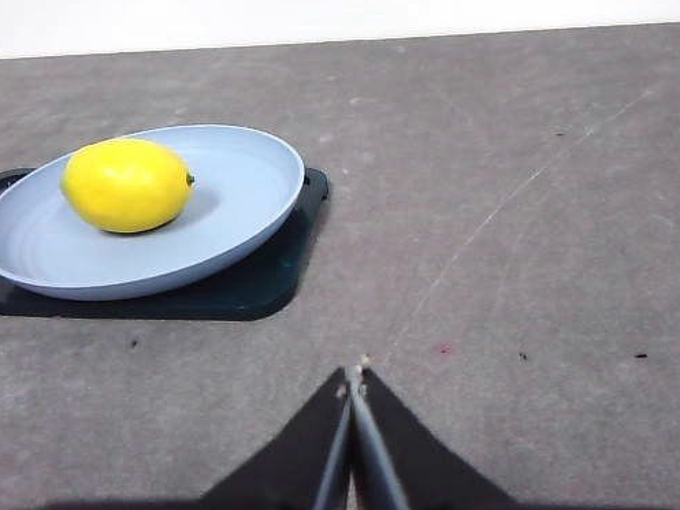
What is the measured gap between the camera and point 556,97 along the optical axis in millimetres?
542

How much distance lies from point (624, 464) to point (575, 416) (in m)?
0.03

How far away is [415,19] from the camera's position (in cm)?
72.4

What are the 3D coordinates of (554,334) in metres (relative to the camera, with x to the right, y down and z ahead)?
(0.105, 0.039, 0.299)

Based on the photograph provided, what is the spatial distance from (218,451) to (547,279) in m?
0.19

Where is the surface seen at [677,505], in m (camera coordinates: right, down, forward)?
(0.122, 0.091, 0.221)

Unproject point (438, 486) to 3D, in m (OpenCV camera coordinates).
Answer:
(0.013, 0.031, 0.082)

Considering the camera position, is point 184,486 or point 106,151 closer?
point 184,486

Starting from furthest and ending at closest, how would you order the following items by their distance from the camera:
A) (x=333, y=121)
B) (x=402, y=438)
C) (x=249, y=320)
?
1. (x=333, y=121)
2. (x=249, y=320)
3. (x=402, y=438)

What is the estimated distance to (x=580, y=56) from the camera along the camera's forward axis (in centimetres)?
62.7

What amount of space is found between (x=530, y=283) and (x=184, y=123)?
36.7cm

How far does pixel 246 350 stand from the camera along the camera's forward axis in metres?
0.31

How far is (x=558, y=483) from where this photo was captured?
23.3 centimetres

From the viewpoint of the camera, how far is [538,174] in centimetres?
43.1

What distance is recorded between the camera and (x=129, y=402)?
0.29 m

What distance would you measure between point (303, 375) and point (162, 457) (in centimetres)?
7.1

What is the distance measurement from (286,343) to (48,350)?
12.5 cm

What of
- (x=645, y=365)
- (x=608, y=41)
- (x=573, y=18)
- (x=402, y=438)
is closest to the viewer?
(x=402, y=438)

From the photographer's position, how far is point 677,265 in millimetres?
333

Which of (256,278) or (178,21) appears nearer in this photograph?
(256,278)

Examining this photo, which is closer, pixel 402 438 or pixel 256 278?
pixel 402 438

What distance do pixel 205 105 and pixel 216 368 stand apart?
36.7 centimetres

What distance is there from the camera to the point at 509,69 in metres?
0.61
